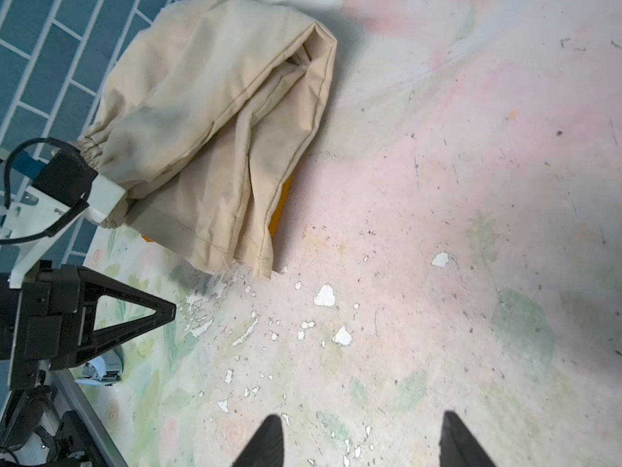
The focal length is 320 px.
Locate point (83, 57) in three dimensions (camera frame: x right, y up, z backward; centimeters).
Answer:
(-35.2, 25.8, -56.3)

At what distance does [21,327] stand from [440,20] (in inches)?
14.85

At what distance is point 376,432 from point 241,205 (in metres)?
0.20

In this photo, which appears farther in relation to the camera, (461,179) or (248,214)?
(248,214)

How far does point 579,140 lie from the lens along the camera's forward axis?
17.9cm

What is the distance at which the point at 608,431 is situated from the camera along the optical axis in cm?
14.0

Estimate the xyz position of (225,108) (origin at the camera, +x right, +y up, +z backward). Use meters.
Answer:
(-0.074, 0.103, -0.300)

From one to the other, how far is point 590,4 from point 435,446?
29.0 centimetres

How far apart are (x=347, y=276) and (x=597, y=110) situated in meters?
0.20

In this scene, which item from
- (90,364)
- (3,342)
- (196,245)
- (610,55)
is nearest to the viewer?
(610,55)

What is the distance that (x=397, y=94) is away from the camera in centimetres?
27.2

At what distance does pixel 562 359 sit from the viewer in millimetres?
158

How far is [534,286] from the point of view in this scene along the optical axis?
17.5 centimetres

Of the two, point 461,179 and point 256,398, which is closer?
point 461,179

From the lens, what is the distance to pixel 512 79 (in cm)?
21.4

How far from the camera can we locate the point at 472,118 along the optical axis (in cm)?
22.5

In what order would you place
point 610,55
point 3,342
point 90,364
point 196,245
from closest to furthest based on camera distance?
point 610,55, point 3,342, point 196,245, point 90,364

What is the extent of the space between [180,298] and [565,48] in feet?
1.36

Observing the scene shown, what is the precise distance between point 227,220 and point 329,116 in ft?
0.44

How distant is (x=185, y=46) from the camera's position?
0.37 meters

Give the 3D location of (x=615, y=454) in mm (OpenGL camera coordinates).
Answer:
(151, -102, -136)

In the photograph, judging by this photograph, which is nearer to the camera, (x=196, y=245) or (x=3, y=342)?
(x=3, y=342)

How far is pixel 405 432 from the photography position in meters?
0.20
